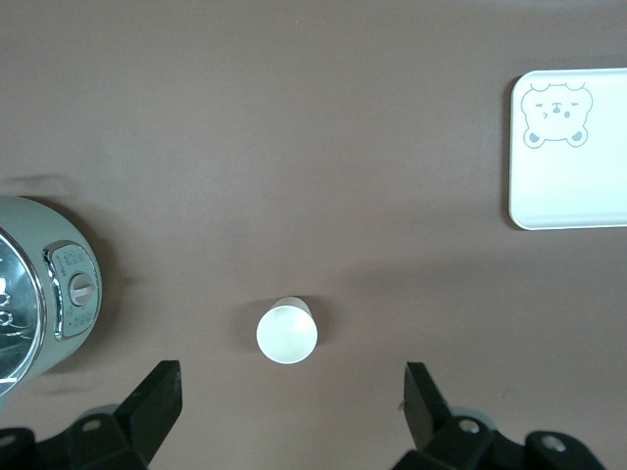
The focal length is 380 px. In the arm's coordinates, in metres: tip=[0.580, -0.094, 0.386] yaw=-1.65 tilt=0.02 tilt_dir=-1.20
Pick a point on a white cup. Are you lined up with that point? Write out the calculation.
White cup: at (286, 330)
Where the gripper would land: (305, 260)
Offset right in the picture ≈ -0.024 m
Offset up in the picture ≈ -0.077 m
Picture right, in the arm's axes = (cos(yaw), sin(yaw)) = (cos(-1.65), sin(-1.65)) = (-0.079, -0.997)
Picture up, in the arm's axes = (-sin(yaw), cos(yaw)) = (0.997, -0.079)
Move = offset right × picture right + offset up × picture up = -0.024 × (-0.079, -0.997) + (-0.077) × (0.997, -0.079) = (-0.075, 0.030) m
Target = tip + move = (0.580, -0.094) + (-0.075, 0.030) = (0.505, -0.064) m
Length of the move = √((-0.075)² + 0.030²) = 0.081 m
Lined up (within 0.02 m)? 0.081 ≥ 0.02, so no
